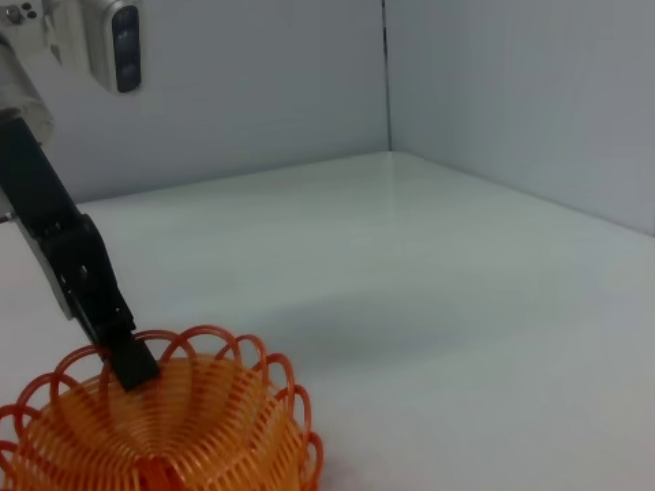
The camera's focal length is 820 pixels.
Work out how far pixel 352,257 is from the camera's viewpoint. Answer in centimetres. around 61.5cm
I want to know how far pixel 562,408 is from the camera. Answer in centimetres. around 39.7cm
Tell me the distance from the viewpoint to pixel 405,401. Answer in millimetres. around 414mm
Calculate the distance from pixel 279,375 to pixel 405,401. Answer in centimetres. around 7.4cm
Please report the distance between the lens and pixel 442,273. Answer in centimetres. around 56.9cm
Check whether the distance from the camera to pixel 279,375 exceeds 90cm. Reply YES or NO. NO
